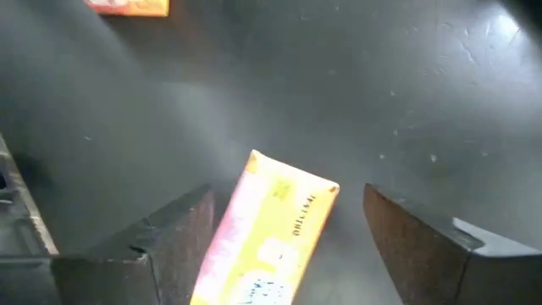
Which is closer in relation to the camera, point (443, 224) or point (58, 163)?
point (443, 224)

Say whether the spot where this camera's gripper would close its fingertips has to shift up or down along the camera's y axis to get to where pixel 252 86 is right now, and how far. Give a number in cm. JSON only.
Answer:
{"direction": "up", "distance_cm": 7.7}

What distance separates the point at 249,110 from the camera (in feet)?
0.81

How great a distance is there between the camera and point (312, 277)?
8.88 inches

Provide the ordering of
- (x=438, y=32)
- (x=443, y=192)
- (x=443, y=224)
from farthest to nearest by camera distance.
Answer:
(x=438, y=32) → (x=443, y=192) → (x=443, y=224)

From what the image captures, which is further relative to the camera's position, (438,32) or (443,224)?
(438,32)

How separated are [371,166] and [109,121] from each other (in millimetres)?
237

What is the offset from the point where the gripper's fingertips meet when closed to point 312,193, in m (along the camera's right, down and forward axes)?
(0.007, -0.001, 0.004)

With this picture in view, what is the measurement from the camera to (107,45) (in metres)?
0.26

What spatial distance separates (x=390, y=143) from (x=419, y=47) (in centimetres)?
9.5

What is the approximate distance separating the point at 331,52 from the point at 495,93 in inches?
5.90

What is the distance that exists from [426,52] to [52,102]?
348mm

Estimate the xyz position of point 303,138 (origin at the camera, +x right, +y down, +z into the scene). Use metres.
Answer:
(0.030, -0.011, 0.243)

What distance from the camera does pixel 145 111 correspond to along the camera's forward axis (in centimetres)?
25.0

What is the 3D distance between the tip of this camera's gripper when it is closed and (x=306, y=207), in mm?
7

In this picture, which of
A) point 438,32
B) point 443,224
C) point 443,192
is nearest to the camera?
point 443,224

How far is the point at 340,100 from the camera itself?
24.7cm

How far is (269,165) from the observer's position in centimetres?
11.6

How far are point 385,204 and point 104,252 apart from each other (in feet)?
0.26

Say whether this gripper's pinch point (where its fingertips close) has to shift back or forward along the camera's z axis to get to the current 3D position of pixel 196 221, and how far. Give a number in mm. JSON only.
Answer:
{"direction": "back", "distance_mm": 23}

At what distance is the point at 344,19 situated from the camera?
25.8 cm

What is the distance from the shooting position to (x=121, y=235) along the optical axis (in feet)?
0.22

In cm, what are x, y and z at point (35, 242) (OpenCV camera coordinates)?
(-19.9, 7.8, 23.2)

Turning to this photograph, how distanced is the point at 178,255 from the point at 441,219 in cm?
7.2

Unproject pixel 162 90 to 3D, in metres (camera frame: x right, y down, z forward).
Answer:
(-0.099, -0.056, 0.253)

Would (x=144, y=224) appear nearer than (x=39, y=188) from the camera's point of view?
Yes

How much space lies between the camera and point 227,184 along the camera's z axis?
0.24 m
